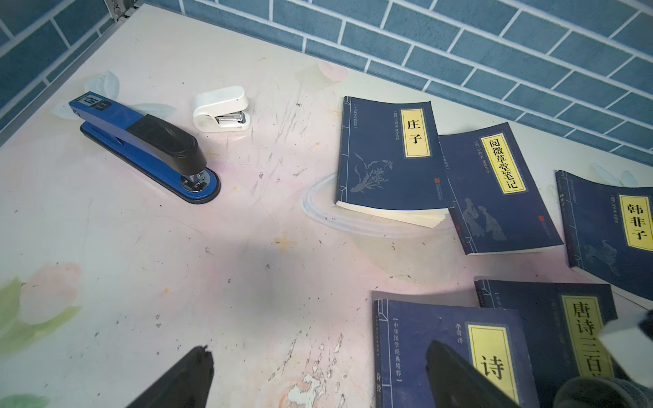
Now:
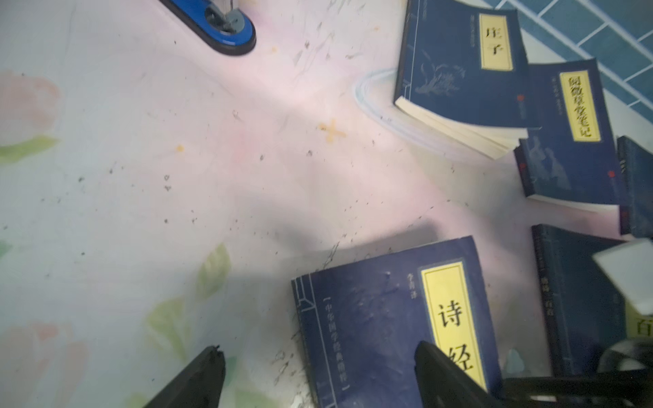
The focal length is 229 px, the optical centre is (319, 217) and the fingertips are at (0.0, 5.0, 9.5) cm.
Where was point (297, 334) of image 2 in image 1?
out of view
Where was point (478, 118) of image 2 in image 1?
[405, 204]
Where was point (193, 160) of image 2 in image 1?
[176, 297]
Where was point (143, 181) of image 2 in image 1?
[140, 324]
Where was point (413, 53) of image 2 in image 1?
[347, 160]
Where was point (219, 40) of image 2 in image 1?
[193, 197]
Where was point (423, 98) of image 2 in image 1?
[358, 196]
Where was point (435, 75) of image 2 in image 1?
[368, 172]
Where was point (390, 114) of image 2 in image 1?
[333, 213]
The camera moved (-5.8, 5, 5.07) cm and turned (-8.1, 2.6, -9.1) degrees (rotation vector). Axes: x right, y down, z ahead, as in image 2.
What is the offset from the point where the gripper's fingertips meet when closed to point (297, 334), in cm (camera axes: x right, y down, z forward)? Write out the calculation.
In image 1: out of view, so can't triangulate
Depth by eye ≈ 13.8 cm
Right of the camera ≈ -1.3 cm
Down from the camera ≈ 6.5 cm
From the fingertips = (right, down, depth) - fingertips = (-1.3, 6.5, 13.8) - (0.0, 5.0, 9.5) = (-1.3, 1.5, 4.3) cm
Is that point where the fingertips would close? no
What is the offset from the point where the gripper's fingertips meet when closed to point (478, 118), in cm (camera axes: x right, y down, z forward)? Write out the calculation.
In image 1: (405, 204)
Lens distortion: small
With the camera's turn undone = (405, 204) rotated by (8.1, -2.6, 9.1) degrees = (398, 185)
Disparity in x = 398 - 478 = -80 px
Pixels from centre = 398 - 319 = 79 px
Depth = (focal length · move right - pixels from centre · move ahead) / disparity = (229 · (-5.8) - 79 · 5.07) / (-80) = (-1328.2 - 400.53) / (-80) = -1728.73 / (-80) = 21.6 cm
Right of the camera ≈ 15.1 cm
Down from the camera ≈ -8.8 cm
From the fingertips = (right, down, depth) - fingertips = (15.1, -8.8, 21.6) - (0.0, 5.0, 9.5) = (15.1, -13.8, 12.1) cm
Is that point where the fingertips would close? no
